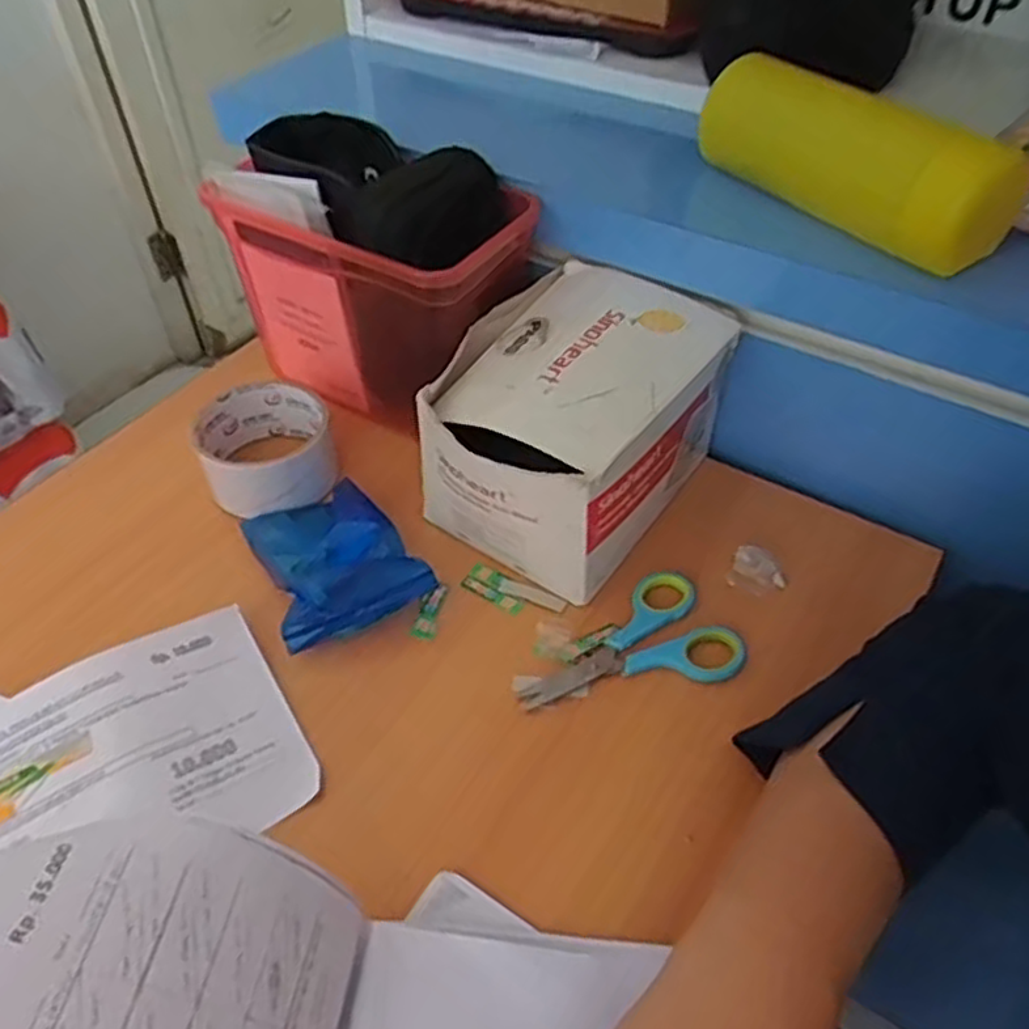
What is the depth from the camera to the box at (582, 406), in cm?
48.6
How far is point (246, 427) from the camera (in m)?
0.504
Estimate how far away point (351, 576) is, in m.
0.452
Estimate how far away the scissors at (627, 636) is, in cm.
44.6
